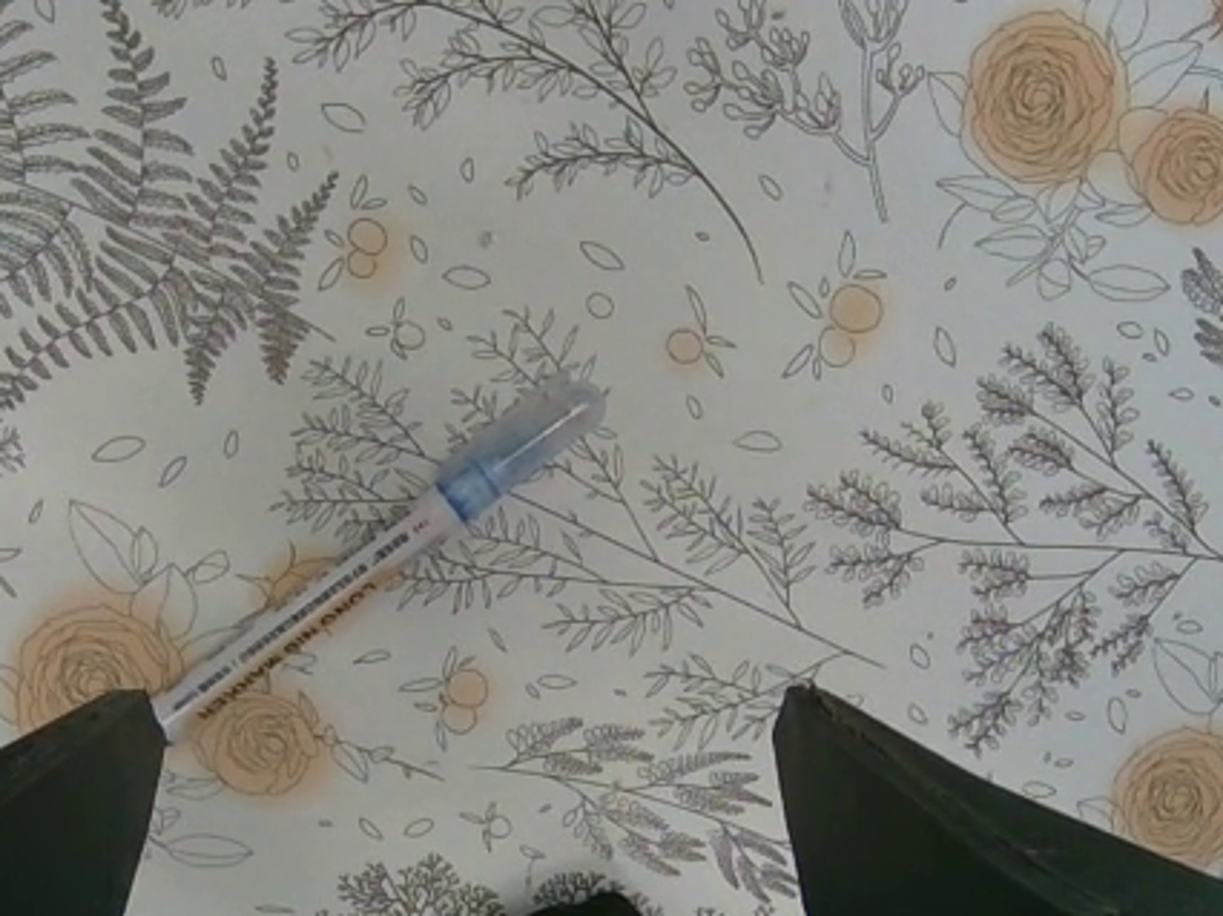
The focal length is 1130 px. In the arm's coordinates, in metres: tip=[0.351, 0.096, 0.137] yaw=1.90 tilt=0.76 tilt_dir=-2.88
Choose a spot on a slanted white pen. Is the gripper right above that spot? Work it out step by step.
Slanted white pen: at (374, 572)
Where the gripper would land: (437, 588)
Offset right in the picture ~ -0.015 m
Offset up in the picture ~ 0.005 m
Picture right, in the arm's axes = (cos(yaw), sin(yaw)) = (cos(1.90), sin(1.90)) = (-0.323, 0.946)
Picture up, in the arm's axes = (-sin(yaw), cos(yaw)) = (-0.946, -0.323)
Move = offset right * picture right + offset up * picture up = -0.015 * (-0.323, 0.946) + 0.005 * (-0.946, -0.323) = (0.000, -0.016) m
Goal = tip + move = (0.351, 0.096) + (0.000, -0.016) = (0.351, 0.080) m
Length of the move = sqrt(0.000**2 + (-0.016)**2) = 0.016 m
Lined up (within 0.02 m)? 0.016 < 0.02, so yes
